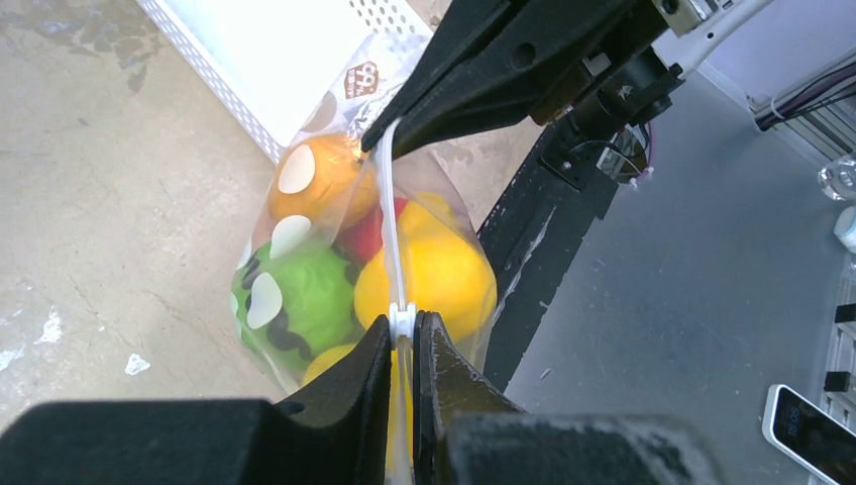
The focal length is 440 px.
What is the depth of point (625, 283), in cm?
53.0
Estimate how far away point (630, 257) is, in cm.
54.5
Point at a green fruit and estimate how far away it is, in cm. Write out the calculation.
Pixel: (293, 290)
Edges: (289, 252), (300, 370)
Size in pixels = √((300 - 289)² + (370 - 252)²) = 119 px
True size ≈ 6.0 cm
Distance from the camera = focal length × true size / size in pixels = 440 × 6.0 / 119 = 22.2 cm
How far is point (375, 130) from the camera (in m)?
0.18
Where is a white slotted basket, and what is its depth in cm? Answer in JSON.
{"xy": [215, 70], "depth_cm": 37.2}
